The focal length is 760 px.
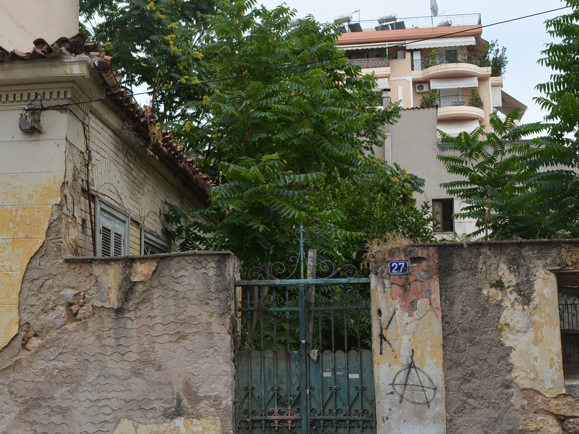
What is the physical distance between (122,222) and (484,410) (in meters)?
4.92

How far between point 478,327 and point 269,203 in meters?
3.47

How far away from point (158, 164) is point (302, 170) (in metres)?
2.77

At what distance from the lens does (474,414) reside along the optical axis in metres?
7.13

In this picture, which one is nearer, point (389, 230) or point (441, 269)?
point (441, 269)

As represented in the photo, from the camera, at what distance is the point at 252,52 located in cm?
1247

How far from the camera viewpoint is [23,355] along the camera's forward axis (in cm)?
739

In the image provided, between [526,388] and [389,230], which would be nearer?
[526,388]

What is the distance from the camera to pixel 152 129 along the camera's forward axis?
967 cm

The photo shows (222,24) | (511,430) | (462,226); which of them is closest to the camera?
(511,430)

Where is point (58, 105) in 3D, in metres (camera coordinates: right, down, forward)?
(-2.38, -1.15, 7.77)

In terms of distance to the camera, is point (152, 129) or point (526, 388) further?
point (152, 129)

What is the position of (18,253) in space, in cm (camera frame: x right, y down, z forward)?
(-274, 36, 750)

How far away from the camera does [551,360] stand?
718 centimetres

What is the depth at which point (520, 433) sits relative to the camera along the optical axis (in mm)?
7086

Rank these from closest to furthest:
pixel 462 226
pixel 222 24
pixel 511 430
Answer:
pixel 511 430 → pixel 222 24 → pixel 462 226

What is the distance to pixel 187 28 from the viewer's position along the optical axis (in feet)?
57.0

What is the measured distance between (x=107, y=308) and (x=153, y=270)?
0.61 meters

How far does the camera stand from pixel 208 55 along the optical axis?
1375 centimetres

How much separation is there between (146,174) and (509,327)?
554 centimetres

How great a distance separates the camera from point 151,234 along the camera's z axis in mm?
10959

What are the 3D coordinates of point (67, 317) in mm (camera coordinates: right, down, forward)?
(-2211, 1000, 7401)

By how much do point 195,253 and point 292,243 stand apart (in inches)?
132
